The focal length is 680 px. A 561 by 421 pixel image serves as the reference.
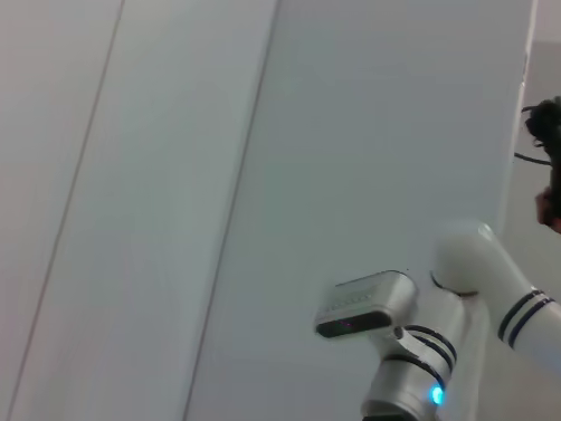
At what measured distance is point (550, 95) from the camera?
1996mm

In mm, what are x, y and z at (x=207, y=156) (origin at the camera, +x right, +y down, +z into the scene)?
(-103, -76, 952)

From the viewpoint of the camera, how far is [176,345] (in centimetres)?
93.9

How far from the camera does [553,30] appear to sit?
6.675ft

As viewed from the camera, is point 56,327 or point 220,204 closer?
point 56,327

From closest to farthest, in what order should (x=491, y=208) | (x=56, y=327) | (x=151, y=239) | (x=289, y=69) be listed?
1. (x=56, y=327)
2. (x=151, y=239)
3. (x=491, y=208)
4. (x=289, y=69)

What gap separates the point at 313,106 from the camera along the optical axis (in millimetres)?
1055

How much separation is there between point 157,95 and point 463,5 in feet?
1.637

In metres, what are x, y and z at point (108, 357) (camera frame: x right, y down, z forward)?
(-0.199, 0.172, 0.784)

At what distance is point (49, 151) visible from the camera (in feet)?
2.085

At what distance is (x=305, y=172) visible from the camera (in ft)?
3.393

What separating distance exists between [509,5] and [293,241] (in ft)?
1.518

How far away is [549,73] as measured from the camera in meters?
2.013

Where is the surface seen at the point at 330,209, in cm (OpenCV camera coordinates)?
(7.4, -0.2, 101.1)

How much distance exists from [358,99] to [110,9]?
450 mm

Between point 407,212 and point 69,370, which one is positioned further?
point 407,212

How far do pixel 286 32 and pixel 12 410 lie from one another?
711mm

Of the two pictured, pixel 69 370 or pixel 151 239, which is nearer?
pixel 69 370

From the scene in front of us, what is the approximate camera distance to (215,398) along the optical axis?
0.995m

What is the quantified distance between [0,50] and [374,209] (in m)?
0.581

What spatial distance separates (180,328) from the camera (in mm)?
947

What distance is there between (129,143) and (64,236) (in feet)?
0.463

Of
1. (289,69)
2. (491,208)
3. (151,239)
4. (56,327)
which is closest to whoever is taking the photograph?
(56,327)
